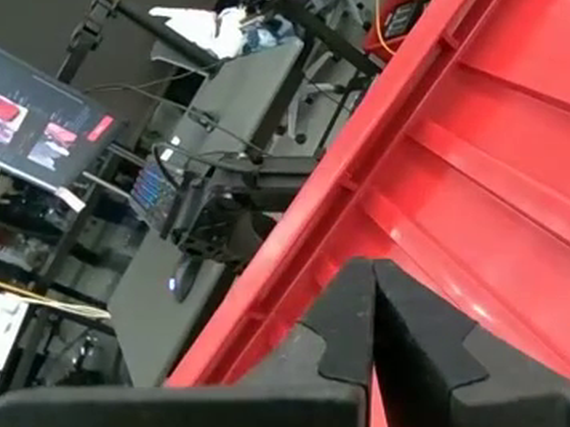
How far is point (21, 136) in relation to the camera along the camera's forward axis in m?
1.134

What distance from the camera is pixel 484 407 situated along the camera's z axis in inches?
1.96

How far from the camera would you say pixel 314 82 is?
324.4 cm

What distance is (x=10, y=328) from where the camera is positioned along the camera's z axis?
106.00 inches

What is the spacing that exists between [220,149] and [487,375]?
108.0cm

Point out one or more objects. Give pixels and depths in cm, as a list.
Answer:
- monitor (18, 117): 107.9 cm

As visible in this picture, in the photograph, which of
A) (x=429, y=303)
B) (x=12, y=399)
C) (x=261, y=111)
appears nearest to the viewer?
(x=12, y=399)

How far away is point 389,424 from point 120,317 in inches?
52.12

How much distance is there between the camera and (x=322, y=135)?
2.997 meters

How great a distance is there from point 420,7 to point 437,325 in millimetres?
2637

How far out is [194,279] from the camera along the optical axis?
1081mm

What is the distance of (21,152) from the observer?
1190mm

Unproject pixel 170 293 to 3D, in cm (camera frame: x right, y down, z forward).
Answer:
(-24.1, 17.0, 114.4)

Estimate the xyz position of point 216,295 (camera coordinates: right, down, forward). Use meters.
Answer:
(-0.131, 0.159, 1.046)

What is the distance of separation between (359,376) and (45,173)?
131.4 centimetres

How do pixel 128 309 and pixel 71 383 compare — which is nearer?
pixel 128 309

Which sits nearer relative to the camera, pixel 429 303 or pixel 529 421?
pixel 529 421

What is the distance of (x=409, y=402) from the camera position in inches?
2.98
